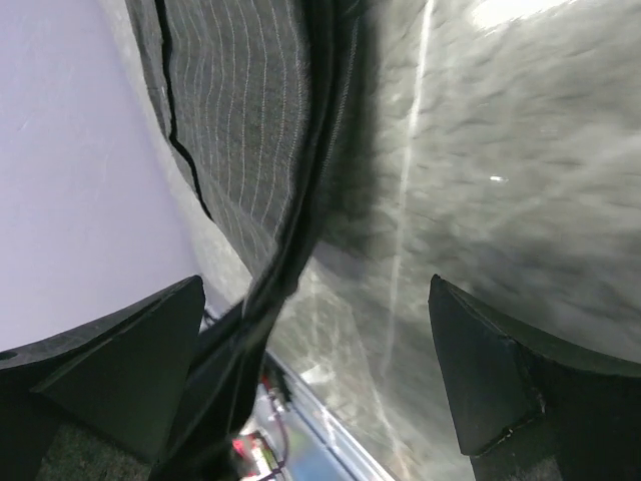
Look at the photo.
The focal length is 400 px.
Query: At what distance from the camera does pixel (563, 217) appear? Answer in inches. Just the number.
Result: 4.3
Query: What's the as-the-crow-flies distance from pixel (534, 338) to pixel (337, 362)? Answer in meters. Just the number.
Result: 0.235
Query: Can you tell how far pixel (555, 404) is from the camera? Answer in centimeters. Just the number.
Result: 6.5
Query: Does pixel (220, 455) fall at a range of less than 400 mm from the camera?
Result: yep
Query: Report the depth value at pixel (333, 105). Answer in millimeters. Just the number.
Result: 157
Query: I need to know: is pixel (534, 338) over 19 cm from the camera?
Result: nope
